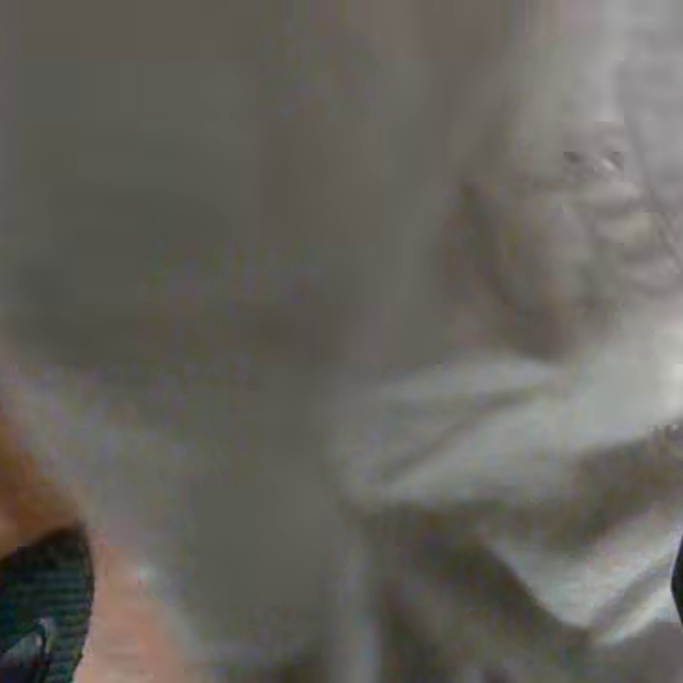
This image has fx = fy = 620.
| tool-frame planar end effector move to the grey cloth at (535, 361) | right 4 cm, up 0 cm |
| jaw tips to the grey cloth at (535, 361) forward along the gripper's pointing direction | 6 cm |
